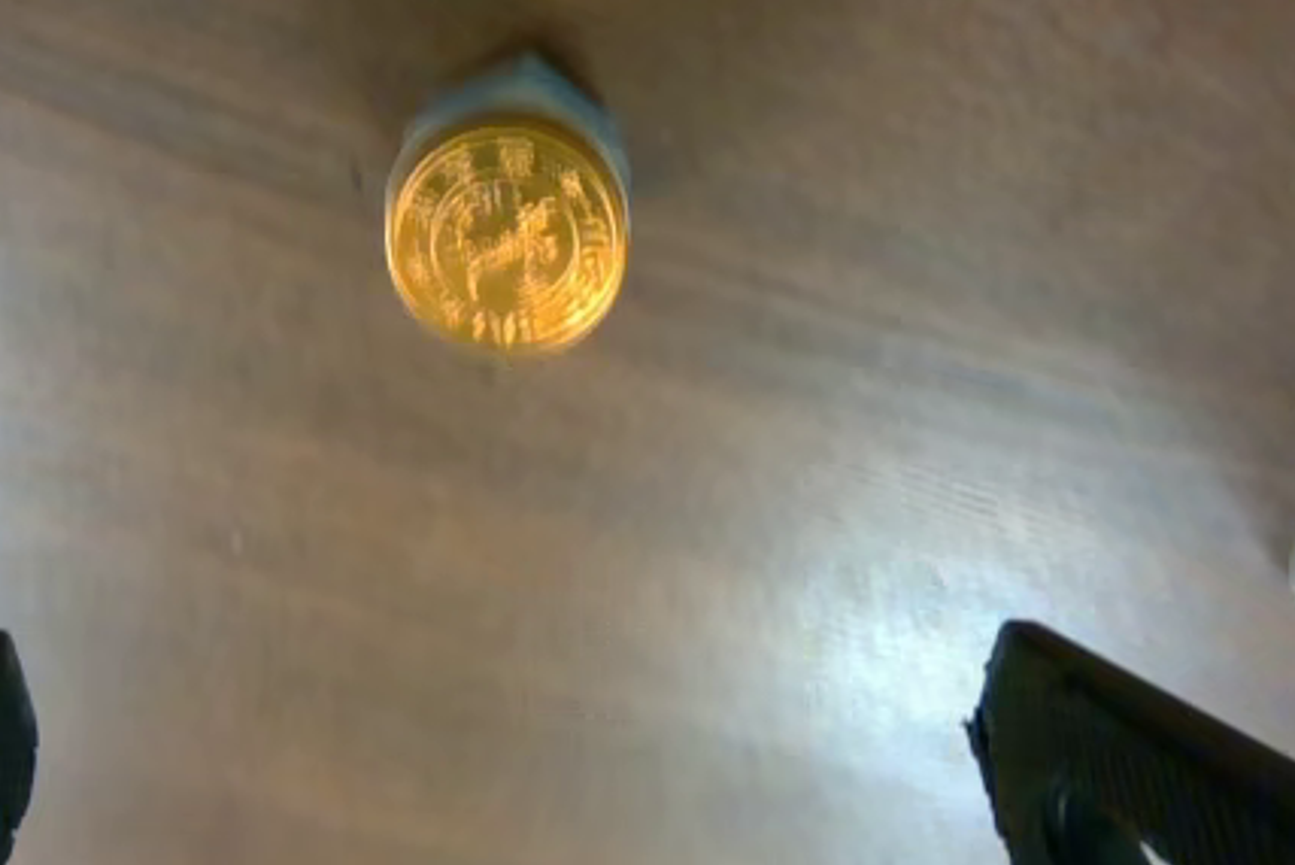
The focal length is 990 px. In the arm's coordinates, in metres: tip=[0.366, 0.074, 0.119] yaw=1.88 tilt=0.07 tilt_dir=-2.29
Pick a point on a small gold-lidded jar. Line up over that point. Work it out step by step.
Small gold-lidded jar: at (507, 177)
Going straight down, the gripper lands at: (526, 351)
Error right in the image ≈ -0.004 m
Error up in the image ≈ 0.031 m
Image right, in the arm's axes = (cos(yaw), sin(yaw)) = (cos(1.88), sin(1.88)) = (-0.304, 0.953)
Image up, in the arm's axes = (-sin(yaw), cos(yaw)) = (-0.953, -0.304)
Move = error right · image right + error up · image up = -0.004 · (-0.304, 0.953) + 0.031 · (-0.953, -0.304) = (-0.028, -0.013) m
Goal = tip + move = (0.366, 0.074) + (-0.028, -0.013) = (0.338, 0.061) m
Distance to move = √((-0.028)² + (-0.013)²) = 0.031 m
Already lined up (within 0.02 m)? 0.031 ≥ 0.02, so no
